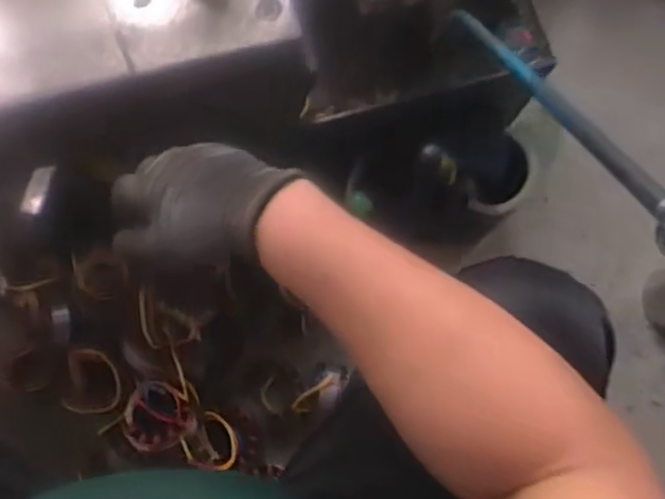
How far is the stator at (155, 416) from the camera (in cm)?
87.1
